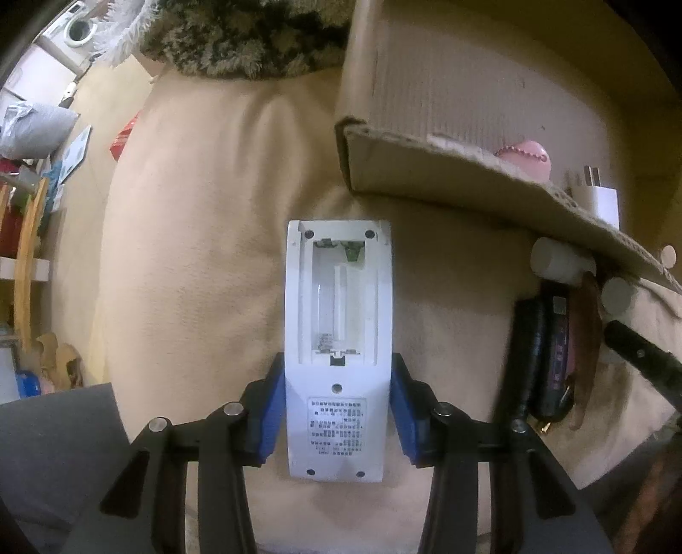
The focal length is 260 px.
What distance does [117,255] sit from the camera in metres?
0.128

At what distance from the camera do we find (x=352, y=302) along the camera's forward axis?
0.108 metres

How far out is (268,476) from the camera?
0.382 ft

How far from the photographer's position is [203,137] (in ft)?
0.419

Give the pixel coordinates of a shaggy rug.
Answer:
[247,38]

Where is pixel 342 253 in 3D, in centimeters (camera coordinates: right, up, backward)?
(0.2, 1.5, -11.0)

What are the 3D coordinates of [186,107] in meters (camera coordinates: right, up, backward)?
(-0.108, 0.130, -0.131)

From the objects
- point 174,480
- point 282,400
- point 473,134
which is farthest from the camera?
point 473,134

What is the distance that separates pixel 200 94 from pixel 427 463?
9.44 inches

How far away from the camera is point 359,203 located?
12.3 cm

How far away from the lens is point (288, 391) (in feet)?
0.335

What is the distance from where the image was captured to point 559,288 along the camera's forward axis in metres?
0.119

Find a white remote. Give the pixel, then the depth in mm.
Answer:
(339, 353), 103 mm

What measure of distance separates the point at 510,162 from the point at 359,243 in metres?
0.095

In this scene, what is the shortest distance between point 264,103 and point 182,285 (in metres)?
0.118

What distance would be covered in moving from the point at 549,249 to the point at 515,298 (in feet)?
0.115

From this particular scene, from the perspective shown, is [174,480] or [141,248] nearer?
[174,480]

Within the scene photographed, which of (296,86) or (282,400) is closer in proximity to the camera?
(282,400)

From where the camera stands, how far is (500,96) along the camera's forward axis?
109 mm

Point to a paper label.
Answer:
[337,426]
